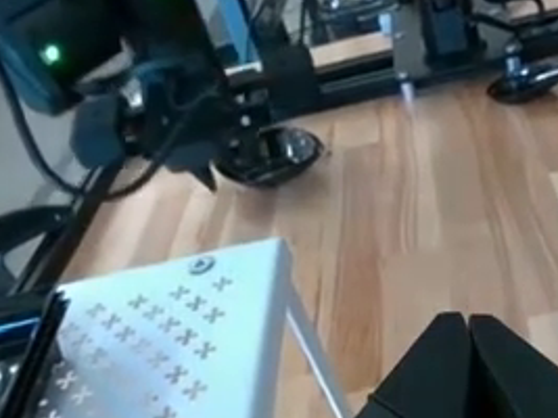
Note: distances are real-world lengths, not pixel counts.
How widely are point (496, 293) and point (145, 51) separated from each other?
280 mm

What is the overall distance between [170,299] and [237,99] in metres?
0.313

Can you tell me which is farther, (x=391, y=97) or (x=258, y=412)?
(x=391, y=97)

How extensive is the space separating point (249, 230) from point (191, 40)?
165mm

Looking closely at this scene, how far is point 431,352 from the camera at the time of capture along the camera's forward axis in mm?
86

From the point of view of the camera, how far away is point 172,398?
21.0 centimetres

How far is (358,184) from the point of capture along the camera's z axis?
57.5cm

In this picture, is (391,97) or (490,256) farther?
(391,97)

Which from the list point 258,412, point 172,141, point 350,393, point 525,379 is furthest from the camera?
point 172,141

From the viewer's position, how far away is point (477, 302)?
412 millimetres

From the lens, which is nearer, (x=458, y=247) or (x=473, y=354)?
(x=473, y=354)

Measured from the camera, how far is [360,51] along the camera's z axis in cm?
80.5

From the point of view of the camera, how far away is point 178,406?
0.678 ft

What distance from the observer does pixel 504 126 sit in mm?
572

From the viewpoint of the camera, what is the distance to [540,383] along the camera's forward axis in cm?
7.4

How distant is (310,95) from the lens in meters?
0.524

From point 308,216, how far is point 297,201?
2.8 centimetres

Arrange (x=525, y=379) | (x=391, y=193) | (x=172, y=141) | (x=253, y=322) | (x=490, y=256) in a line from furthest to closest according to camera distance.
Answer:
(x=391, y=193), (x=172, y=141), (x=490, y=256), (x=253, y=322), (x=525, y=379)

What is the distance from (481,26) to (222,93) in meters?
0.327

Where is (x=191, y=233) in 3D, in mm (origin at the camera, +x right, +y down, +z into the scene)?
(-72, 21, 605)

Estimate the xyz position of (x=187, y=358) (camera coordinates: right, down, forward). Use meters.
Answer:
(-0.028, 0.048, 0.223)

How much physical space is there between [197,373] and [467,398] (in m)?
0.153

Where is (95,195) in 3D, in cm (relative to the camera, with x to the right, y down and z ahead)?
(-17.4, -1.3, 70.7)
